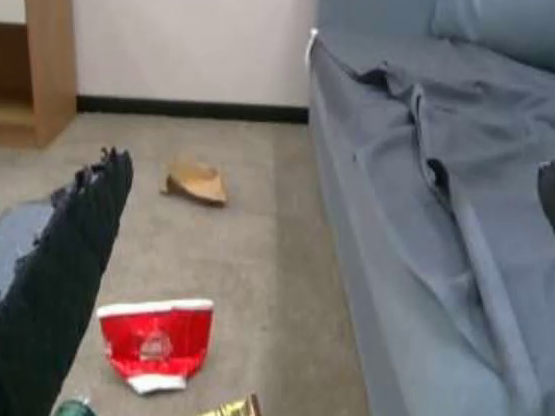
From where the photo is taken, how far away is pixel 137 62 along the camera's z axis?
1703 mm

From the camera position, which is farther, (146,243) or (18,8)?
(18,8)

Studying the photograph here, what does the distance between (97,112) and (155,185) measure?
0.57 metres

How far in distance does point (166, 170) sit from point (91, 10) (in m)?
0.59

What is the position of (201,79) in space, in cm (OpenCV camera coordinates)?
(-26.8, -34.6, 173.0)

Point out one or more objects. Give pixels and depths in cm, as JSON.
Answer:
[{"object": "cup", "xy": [155, 339], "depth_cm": 75.4}]

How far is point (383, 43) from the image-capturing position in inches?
47.34

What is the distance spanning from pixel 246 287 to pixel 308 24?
955mm

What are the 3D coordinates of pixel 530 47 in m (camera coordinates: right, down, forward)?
(0.598, -0.284, 1.114)

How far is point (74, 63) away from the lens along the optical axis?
5.526 feet

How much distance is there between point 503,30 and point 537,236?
911mm

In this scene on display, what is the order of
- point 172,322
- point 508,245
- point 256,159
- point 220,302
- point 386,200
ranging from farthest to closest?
1. point 256,159
2. point 220,302
3. point 172,322
4. point 386,200
5. point 508,245

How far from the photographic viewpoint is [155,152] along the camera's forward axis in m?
1.48

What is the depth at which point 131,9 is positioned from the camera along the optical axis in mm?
1656

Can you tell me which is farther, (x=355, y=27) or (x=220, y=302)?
(x=355, y=27)

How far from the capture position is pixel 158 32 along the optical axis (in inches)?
66.16

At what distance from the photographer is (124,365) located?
747 millimetres

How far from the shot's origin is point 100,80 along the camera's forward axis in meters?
1.71
